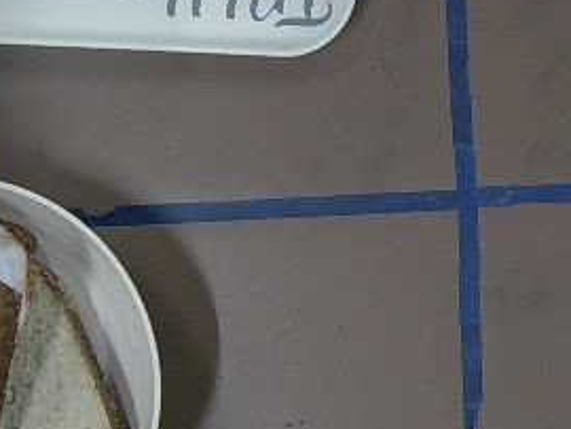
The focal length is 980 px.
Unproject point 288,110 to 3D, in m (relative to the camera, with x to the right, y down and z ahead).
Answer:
(0.002, -0.050, 0.479)

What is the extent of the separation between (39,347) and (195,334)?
0.243ft

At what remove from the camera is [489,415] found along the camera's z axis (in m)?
0.480

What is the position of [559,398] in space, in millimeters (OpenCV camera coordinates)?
(134, 90, 476)

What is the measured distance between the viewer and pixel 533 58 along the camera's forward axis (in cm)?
46.5

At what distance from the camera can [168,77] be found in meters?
0.485

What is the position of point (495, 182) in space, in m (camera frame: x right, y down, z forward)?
(0.102, -0.015, 0.471)

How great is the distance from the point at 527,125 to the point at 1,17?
0.261 metres

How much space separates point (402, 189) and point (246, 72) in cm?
9.5

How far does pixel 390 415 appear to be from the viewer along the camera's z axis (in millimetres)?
485

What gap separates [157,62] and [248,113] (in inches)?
2.00

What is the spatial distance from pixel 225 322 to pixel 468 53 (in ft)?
0.582

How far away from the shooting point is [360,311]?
48.3cm

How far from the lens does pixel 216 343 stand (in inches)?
19.37

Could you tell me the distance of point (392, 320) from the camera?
1.580 ft

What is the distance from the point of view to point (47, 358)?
480mm

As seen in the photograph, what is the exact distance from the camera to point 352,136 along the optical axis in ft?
1.565

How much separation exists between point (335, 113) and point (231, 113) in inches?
1.99
